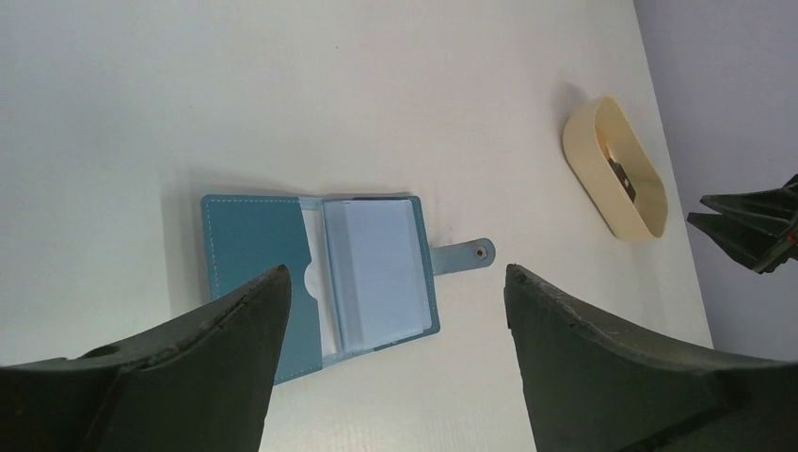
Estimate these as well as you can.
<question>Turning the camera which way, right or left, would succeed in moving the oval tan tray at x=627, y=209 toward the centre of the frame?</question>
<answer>Right</answer>
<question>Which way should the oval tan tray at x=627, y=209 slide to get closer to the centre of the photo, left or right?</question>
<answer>Left</answer>
